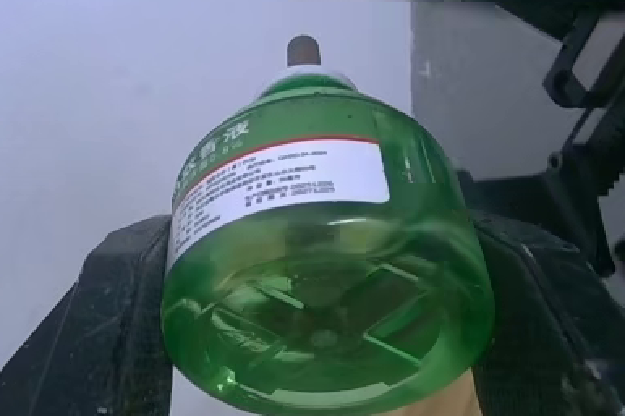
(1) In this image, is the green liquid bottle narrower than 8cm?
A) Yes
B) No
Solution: A
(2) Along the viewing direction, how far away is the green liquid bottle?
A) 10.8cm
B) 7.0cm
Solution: B
